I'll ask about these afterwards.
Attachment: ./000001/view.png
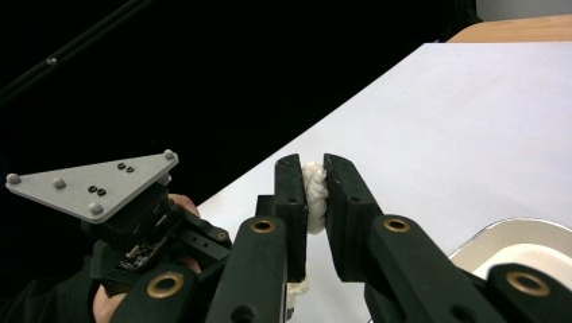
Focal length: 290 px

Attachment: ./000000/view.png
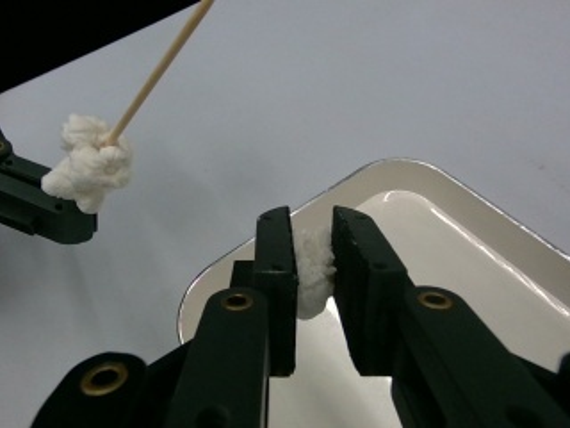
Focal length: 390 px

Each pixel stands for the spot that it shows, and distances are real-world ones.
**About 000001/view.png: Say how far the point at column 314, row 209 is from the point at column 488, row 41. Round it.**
0.49 m

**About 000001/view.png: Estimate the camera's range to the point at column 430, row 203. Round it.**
0.26 m

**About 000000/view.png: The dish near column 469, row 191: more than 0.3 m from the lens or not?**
no

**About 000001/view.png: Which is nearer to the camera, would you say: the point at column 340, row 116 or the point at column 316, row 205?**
the point at column 316, row 205

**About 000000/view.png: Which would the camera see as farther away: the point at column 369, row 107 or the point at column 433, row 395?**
the point at column 369, row 107

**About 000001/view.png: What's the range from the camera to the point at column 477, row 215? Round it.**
0.22 m

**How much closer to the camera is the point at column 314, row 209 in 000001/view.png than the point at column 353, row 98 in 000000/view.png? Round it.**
0.18 m

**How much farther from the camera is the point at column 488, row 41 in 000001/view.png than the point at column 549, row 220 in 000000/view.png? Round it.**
0.24 m

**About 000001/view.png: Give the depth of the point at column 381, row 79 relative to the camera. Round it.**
0.50 m

